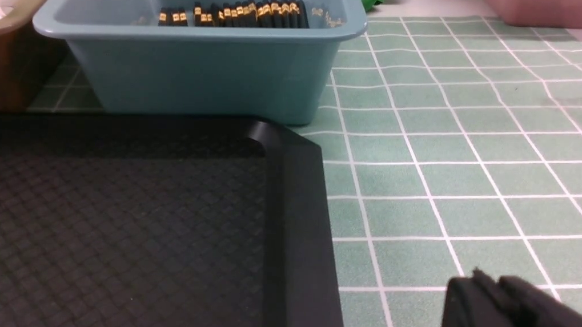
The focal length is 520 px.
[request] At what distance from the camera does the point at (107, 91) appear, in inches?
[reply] About 15.8 in.
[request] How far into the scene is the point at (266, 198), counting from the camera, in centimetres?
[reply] About 34.6 cm.
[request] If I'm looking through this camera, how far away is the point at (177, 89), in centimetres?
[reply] About 39.8 cm.
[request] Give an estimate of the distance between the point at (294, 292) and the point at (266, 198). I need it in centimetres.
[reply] About 10.0 cm.
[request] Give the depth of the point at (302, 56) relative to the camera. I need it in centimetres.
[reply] About 36.8 cm.
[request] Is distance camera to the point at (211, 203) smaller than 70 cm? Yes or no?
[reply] Yes.
